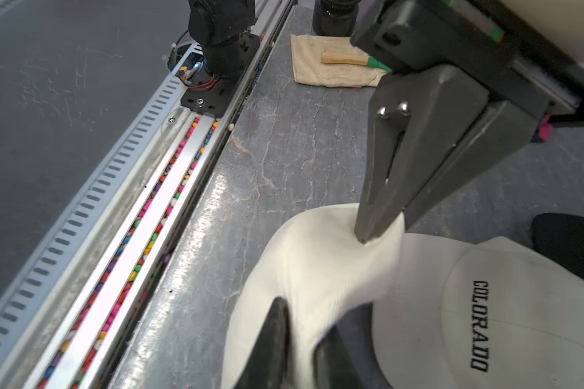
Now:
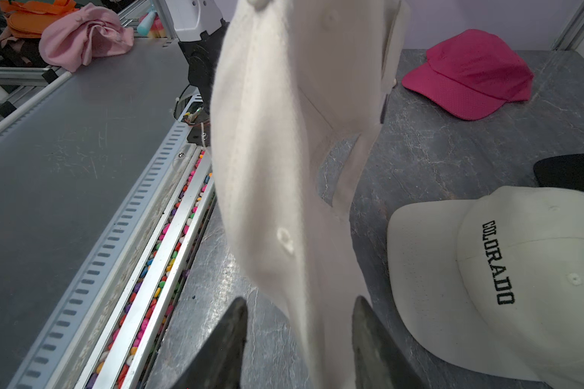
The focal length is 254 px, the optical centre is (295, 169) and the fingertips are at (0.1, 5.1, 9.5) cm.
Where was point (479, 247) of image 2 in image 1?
[466, 306]
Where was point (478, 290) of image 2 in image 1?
[453, 346]
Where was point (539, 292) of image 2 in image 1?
[516, 377]
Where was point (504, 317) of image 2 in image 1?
[472, 380]
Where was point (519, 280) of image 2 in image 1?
[498, 357]
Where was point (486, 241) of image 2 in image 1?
[475, 303]
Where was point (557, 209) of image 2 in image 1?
[556, 297]
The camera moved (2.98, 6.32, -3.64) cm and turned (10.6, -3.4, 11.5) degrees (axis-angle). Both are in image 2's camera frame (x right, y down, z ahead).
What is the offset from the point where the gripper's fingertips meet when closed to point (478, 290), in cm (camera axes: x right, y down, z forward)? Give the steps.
Same point in image 1: (453, 346)
Lens distortion: small
Corrected for the turn = (453, 346) rotated by (-10.6, 3.4, -11.5) degrees = (547, 391)
Disparity in y = 391 - 290 = 101 px
Pixels from centre = 391 - 169 = 222 px
Depth = (focal length × move down - pixels from centre × move ahead) / disparity = (254 × 6.32 - 222 × (-3.64)) / 101 = (1605.28 - (-808.08)) / 101 = 2413.36 / 101 = 23.9 cm
Right of the camera ≈ 17.1 cm
Down from the camera ≈ 10.7 cm
From the fingertips = (right, down, depth) - fingertips = (17.1, 10.7, 23.9) - (0.1, 5.1, 9.5) = (17.0, 5.6, 14.4) cm
Is that point where the fingertips would close? no
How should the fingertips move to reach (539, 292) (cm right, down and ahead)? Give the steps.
Same point in image 1: (516, 377)
Lens distortion: small
Corrected for the turn = (516, 377) rotated by (-10.6, 3.4, -11.5) degrees = (643, 422)
Disparity in y = 422 - 292 = 130 px
Pixels from centre = 422 - 169 = 253 px
Depth = (focal length × move down - pixels from centre × move ahead) / disparity = (254 × 6.32 - 253 × (-3.64)) / 130 = (1605.28 - (-920.92)) / 130 = 2526.2 / 130 = 19.4 cm
Right of the camera ≈ 18.6 cm
Down from the camera ≈ 8.9 cm
From the fingertips = (right, down, depth) - fingertips = (18.6, 8.9, 19.4) - (0.1, 5.1, 9.5) = (18.5, 3.8, 9.9) cm
Is that point where the fingertips would close? no
